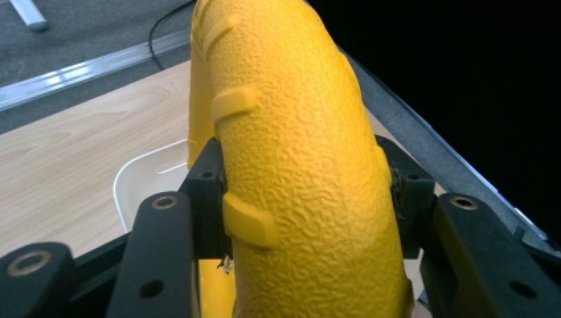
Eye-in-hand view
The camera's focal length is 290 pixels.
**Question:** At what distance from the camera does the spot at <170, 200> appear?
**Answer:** ~8 centimeters

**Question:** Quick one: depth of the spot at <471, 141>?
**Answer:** ~138 centimeters

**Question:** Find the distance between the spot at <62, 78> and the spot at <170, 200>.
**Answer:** ~142 centimeters

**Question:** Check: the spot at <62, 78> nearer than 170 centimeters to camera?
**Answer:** yes

